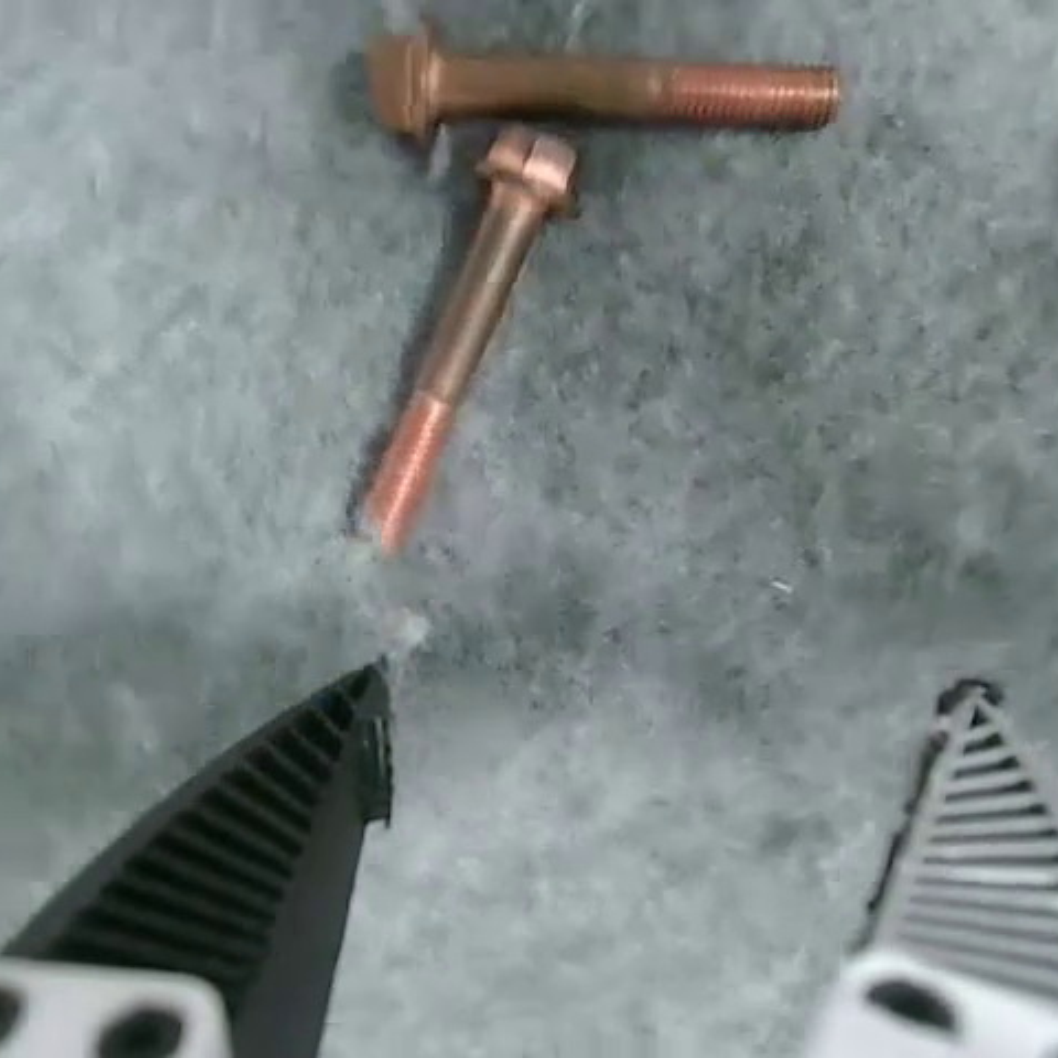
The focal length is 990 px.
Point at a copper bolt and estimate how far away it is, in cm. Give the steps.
Position in the image: (463, 331)
Edge pixels: (391, 552), (539, 134)
Apparent size = √((539 - 391)² + (552 - 134)²) = 443 px
Real size ≈ 7.5 cm
Distance from the camera = focal length × real size / apparent size = 990 × 7.5 / 443 = 16.8 cm
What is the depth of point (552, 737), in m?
0.18
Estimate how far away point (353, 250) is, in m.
0.18
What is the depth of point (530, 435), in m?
0.18
